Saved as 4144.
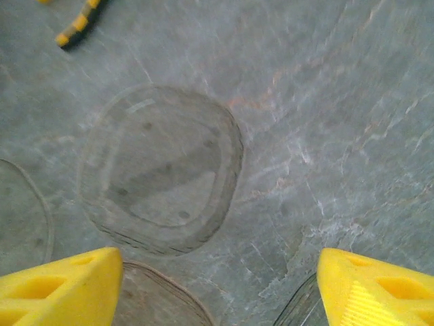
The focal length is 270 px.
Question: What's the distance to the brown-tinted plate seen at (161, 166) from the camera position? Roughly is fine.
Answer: The estimated depth of the brown-tinted plate seen at (161, 166) from the camera is 10 in.

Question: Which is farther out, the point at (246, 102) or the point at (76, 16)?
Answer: Of the point at (246, 102) and the point at (76, 16), the more distant from the viewpoint is the point at (76, 16).

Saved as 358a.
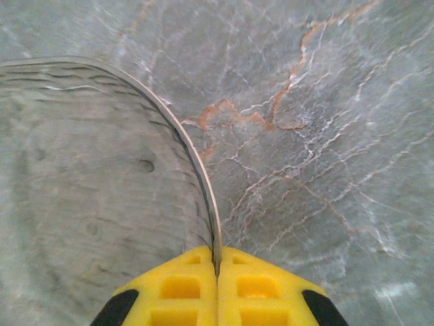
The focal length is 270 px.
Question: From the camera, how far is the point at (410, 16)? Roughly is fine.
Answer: The point at (410, 16) appears at a camera distance of 3 in.

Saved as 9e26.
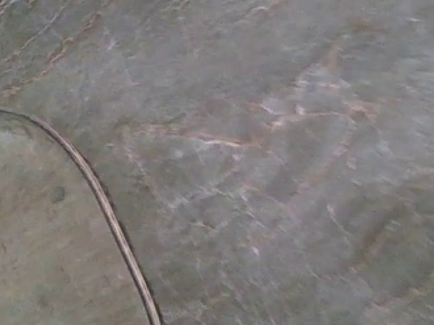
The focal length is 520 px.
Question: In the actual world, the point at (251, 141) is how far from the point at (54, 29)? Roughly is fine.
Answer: The straight-line distance between the point at (251, 141) and the point at (54, 29) is 4 in.

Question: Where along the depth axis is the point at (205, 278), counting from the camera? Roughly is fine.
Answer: The point at (205, 278) appears at a camera distance of 6 in.

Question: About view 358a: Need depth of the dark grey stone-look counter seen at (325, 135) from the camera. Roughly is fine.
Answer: The dark grey stone-look counter seen at (325, 135) appears at a camera distance of 4 in.

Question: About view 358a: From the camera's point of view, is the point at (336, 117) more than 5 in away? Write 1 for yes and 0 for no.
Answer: 0

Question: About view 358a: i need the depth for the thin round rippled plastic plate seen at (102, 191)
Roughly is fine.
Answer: From the lens, the thin round rippled plastic plate seen at (102, 191) is about 5 in away.

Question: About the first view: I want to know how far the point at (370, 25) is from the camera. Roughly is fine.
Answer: The point at (370, 25) sits 9 in from the camera.

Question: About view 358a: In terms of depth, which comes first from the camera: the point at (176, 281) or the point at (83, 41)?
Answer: Comparing the point at (176, 281) and the point at (83, 41), the smaller distance from the camera belongs to the point at (176, 281).

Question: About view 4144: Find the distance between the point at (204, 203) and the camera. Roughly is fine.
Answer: The point at (204, 203) is at a depth of 9 in.

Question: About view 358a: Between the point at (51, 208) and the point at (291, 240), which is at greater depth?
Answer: Given the point at (51, 208) and the point at (291, 240), the farther one from the lens is the point at (51, 208).

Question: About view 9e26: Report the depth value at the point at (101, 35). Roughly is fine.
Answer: Along the camera's viewing axis, the point at (101, 35) is 7 in out.

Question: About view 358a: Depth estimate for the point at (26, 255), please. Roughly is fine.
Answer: The distance between the lens and the point at (26, 255) is 6 in.

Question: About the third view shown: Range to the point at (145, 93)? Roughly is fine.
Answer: The depth of the point at (145, 93) is 7 in.

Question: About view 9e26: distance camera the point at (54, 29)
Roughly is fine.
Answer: The camera sees the point at (54, 29) at a depth of 8 in.

